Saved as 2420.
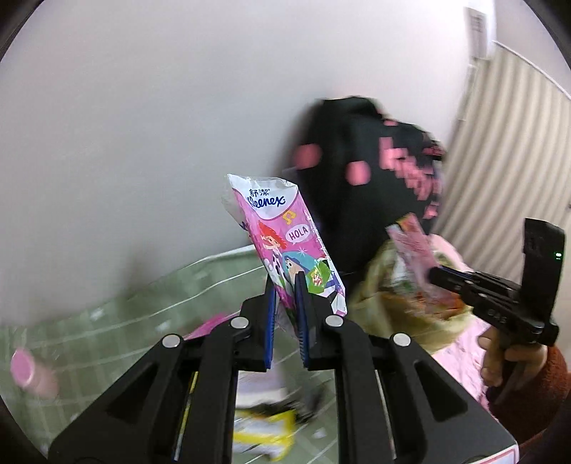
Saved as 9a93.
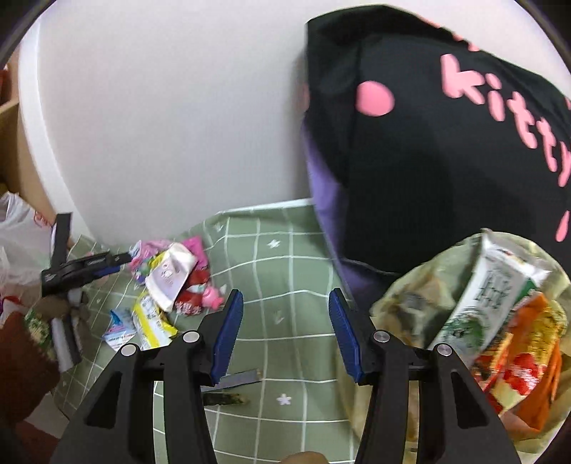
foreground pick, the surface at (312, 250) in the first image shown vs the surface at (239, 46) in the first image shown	The surface at (312, 250) in the first image shown
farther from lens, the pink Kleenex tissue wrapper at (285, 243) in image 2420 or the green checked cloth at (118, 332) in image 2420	The green checked cloth
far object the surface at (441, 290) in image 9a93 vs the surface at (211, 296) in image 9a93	The surface at (211, 296) in image 9a93
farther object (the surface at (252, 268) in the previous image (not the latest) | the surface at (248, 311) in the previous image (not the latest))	The surface at (252, 268) in the previous image (not the latest)
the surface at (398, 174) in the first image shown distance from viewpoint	374 mm
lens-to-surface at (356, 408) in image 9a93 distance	136 mm
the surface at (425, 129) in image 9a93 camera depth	150 mm
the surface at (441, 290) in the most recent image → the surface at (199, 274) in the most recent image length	282 mm
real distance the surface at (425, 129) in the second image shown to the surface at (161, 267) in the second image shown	365 mm
